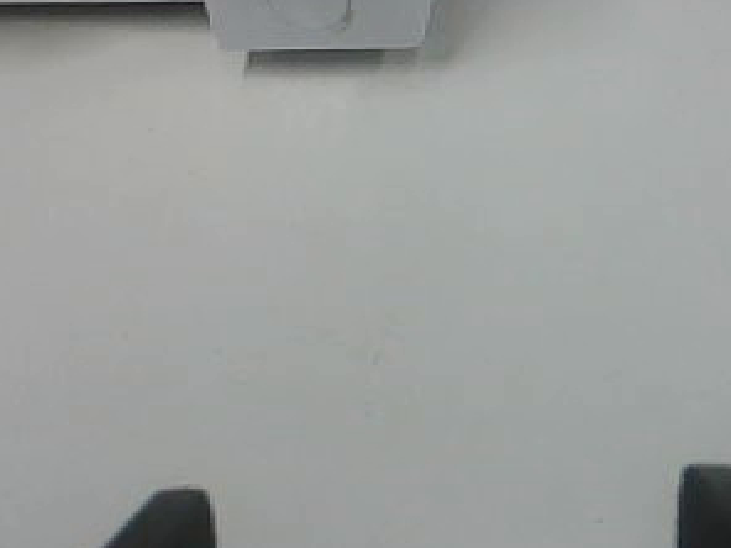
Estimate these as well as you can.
Input: Tell me the distance between the camera and the point at (596, 206). (Unit: centimeters) A rough figure will do. Tell me briefly.
Output: I'd say 47 cm.
Input: Tell me the distance between the camera and the point at (524, 376). (Unit: centimeters) A rough figure will do. Tell me briefly.
Output: I'd say 43 cm.
Input: Tell me the distance between the camera and the point at (672, 403). (Unit: centimeters) A rough figure will do. Tell me briefly.
Output: I'd say 41 cm.
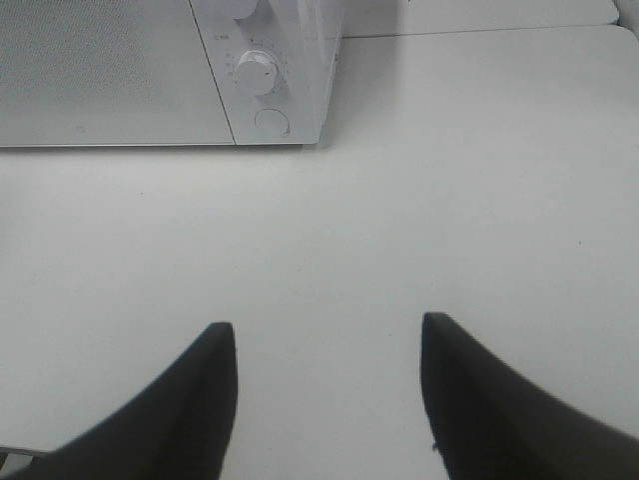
Input: Tell me the distance between the camera and the point at (477, 247). (Unit: centimeters) A rough figure will do. Tell me briefly.
Output: I'd say 43 cm.
Input: Tell me the distance between the camera and the point at (331, 232). (Unit: centimeters) A rough figure will do. Tell me briefly.
Output: I'd say 46 cm.
Input: Tell me the distance between the camera and the point at (555, 207). (Unit: centimeters) A rough figure will do. Tell me briefly.
Output: I'd say 45 cm.
